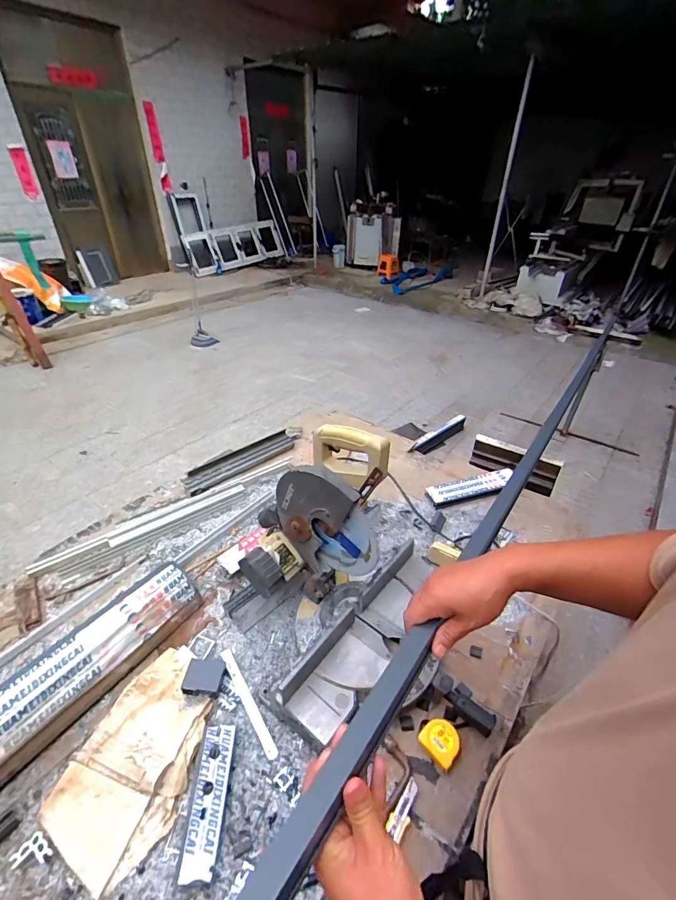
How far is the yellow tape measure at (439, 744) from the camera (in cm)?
76.7
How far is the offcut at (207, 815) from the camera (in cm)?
70.5
